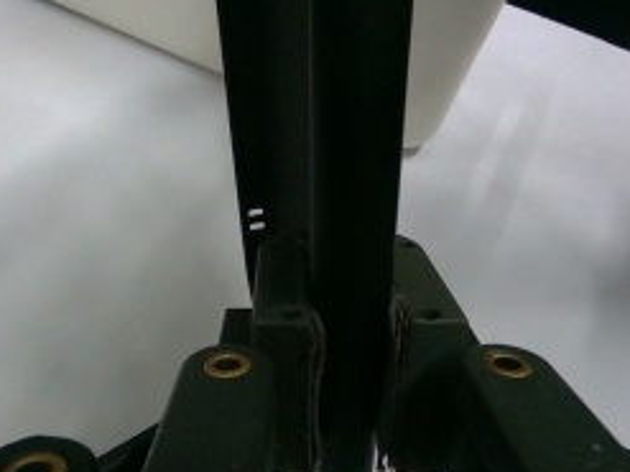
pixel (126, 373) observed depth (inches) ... 7.0
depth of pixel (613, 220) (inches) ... 11.2
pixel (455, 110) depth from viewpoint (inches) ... 12.6
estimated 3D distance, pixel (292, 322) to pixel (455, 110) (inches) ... 10.5
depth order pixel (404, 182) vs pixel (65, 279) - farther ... pixel (404, 182)
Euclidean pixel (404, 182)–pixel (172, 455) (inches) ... 8.9
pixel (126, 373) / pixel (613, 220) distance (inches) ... 9.5
